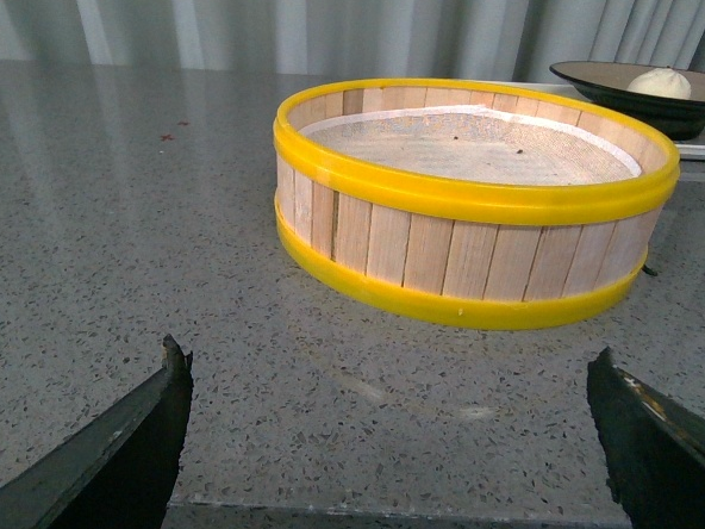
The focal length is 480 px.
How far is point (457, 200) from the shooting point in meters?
0.183

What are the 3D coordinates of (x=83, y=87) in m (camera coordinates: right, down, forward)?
(-0.335, -0.221, 0.586)

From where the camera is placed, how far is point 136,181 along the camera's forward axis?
33.7 cm

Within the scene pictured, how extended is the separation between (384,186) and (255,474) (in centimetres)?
11.5

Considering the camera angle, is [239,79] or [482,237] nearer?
[482,237]

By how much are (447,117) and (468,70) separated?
423 millimetres

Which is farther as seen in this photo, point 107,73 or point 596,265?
point 107,73

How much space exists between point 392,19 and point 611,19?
307 mm

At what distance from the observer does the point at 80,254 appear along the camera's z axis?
0.249 m

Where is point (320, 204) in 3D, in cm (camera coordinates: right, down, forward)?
(-1.4, -2.7, 21.7)

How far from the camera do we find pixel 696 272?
0.269 m

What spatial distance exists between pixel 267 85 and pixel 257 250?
0.462 meters

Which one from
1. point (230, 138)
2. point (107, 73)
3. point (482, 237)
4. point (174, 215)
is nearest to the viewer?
point (482, 237)

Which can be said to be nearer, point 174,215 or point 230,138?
point 174,215

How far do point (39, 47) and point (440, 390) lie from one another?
82.2 centimetres

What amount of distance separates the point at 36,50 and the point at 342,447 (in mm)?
825

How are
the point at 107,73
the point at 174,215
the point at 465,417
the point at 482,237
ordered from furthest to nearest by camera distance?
the point at 107,73 > the point at 174,215 > the point at 482,237 > the point at 465,417

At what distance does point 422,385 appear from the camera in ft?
0.596

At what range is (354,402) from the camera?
17.2 centimetres

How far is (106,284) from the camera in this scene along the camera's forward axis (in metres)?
0.227

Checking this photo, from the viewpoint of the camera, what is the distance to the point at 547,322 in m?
0.213

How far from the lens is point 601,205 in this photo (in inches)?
7.43

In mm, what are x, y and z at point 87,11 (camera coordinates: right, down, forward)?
(-376, -359, 668)
